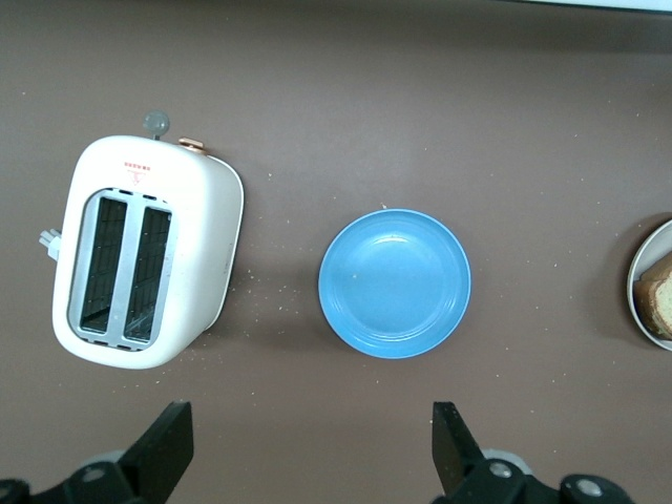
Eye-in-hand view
If you measured straight from point (167, 295) to point (548, 198) with a ruler, what would you get, in inches? Roughly is fine.
Straight-line distance, point (167, 295) to point (548, 198): 19 inches.
Along the viewing direction, how far away is the beige plate, in inches? Roughly is fine. If something is missing from the image, reply 'missing'.
The camera's distance to the beige plate comes out to 22 inches.
Could you estimate how far point (326, 40) is from the camera, in inches? Roughly is fine.
Point (326, 40) sits 20 inches from the camera.
